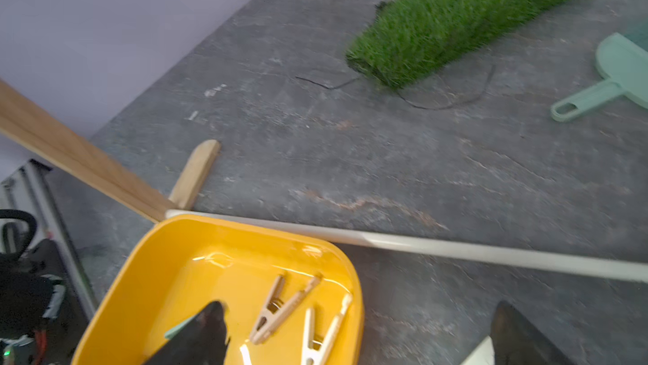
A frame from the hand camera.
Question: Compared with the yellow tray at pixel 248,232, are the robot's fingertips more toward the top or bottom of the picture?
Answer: bottom

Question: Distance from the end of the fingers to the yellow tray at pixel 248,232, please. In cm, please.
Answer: roughly 22.3 centimetres

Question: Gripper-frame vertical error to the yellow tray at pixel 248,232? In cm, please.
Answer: down 10.9 centimetres

